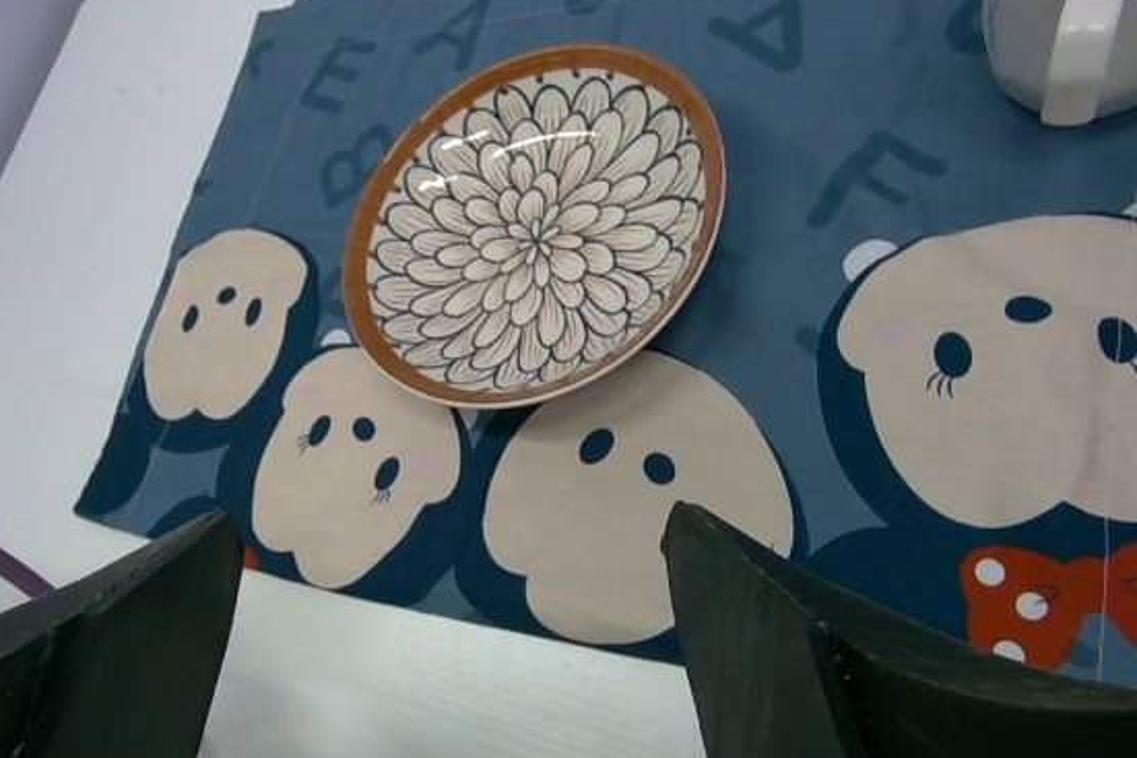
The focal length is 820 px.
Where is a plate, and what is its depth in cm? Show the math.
Position in the image: (533, 226)
Endpoints: (389, 374), (686, 78)
Apparent size = √((686 - 389)² + (374 - 78)²) = 419 px
Real size ≈ 20.2 cm
Depth = focal length · real size / apparent size = 820 · 20.2 / 419 = 39.5 cm
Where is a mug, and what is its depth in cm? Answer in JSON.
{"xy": [1055, 13], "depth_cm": 27.6}
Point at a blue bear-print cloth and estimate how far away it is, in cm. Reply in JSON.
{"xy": [787, 127], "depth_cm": 39.1}
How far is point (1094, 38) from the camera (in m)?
0.25
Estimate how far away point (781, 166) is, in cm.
38.5
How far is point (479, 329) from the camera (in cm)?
42.6
